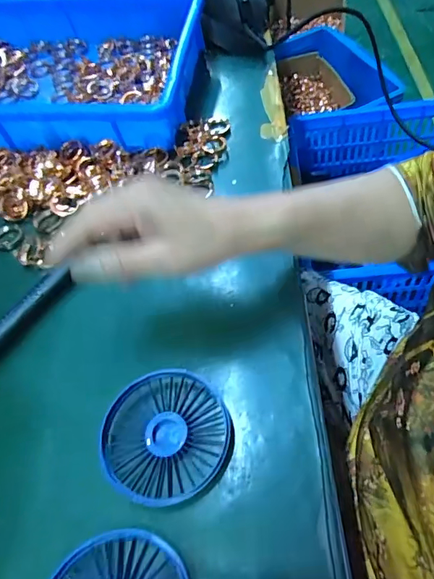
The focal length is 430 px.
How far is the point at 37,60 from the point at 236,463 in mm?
545

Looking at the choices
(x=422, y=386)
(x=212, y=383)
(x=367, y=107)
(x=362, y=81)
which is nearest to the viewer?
(x=422, y=386)

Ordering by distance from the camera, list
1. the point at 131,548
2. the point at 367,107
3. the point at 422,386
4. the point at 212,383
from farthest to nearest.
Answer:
the point at 367,107 → the point at 212,383 → the point at 131,548 → the point at 422,386

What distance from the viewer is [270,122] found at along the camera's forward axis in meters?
0.485

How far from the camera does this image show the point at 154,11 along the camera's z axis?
1.838 ft

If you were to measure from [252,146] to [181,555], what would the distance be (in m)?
0.383

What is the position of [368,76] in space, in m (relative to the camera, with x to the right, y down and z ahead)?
(0.454, -0.633, 1.229)

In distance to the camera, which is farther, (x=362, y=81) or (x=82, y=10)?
(x=362, y=81)

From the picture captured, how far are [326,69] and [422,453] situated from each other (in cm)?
129.2

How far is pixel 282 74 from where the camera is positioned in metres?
1.263

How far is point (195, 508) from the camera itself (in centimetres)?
29.4

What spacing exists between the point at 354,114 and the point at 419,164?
712 mm

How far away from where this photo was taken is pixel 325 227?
32.3 cm

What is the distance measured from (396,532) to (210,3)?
59.3 cm

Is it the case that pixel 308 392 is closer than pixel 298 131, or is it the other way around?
pixel 308 392

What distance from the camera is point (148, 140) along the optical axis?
0.458m

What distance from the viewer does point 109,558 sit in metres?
0.282

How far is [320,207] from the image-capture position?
32.3cm

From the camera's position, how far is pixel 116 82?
52.7cm

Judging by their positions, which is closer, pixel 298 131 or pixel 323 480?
pixel 323 480

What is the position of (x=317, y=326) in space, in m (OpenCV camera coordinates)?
(0.142, 0.051, 0.579)

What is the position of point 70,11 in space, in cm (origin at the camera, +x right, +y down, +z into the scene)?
(-17.4, -34.0, 55.8)

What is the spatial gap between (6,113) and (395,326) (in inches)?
18.96
